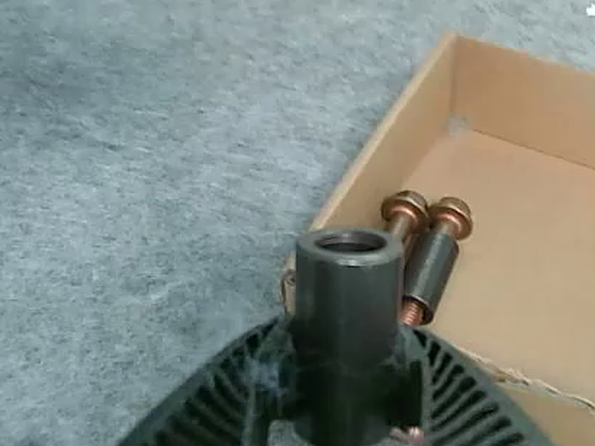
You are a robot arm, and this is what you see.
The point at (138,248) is 0.000 m above the table.
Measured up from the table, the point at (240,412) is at 0.118 m.
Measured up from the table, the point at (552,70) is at 0.047 m.
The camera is 0.213 m above the table.
